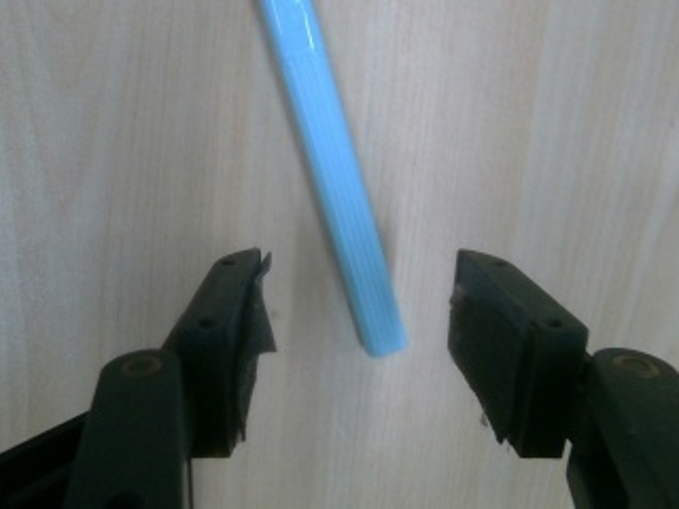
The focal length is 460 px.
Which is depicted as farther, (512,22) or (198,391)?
(512,22)

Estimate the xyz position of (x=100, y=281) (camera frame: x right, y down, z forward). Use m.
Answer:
(-0.069, 0.008, 0.130)

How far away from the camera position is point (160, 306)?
134 millimetres

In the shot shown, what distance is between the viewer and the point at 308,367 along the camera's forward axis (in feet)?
0.481

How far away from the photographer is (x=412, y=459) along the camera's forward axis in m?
0.160

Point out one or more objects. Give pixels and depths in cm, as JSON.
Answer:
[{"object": "blue toothbrush", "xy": [334, 177], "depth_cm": 12.8}]

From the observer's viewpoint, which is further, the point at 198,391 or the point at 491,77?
the point at 491,77

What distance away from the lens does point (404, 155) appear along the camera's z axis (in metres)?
0.136

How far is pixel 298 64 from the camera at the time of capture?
12.1 cm

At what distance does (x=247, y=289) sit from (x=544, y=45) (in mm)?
113

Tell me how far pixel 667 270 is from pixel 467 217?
7.4 centimetres

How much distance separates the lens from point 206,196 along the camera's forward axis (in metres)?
0.129

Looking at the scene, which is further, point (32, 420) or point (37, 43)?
point (32, 420)

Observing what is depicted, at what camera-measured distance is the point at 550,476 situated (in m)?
0.171

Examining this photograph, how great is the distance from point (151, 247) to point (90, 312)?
2.7 centimetres

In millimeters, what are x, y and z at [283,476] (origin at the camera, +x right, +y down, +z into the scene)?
(-19, 75, 154)

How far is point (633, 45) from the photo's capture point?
0.140 meters

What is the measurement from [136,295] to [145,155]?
4.1cm
